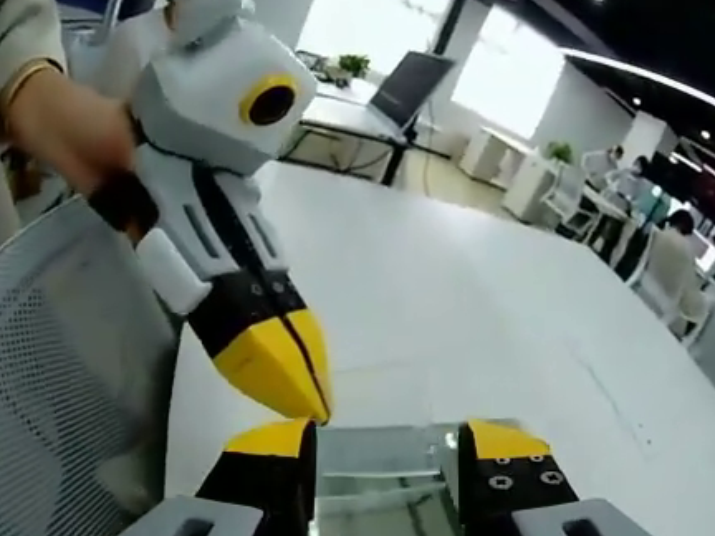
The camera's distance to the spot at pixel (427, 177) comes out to 3771mm.
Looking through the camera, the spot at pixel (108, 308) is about 215mm away.
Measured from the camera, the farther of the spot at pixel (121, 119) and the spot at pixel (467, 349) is the spot at pixel (467, 349).
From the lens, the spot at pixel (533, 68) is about 4213mm away.
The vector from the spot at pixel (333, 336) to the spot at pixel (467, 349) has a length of 171mm.
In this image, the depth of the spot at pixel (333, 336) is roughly 368mm.
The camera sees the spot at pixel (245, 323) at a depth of 119mm.
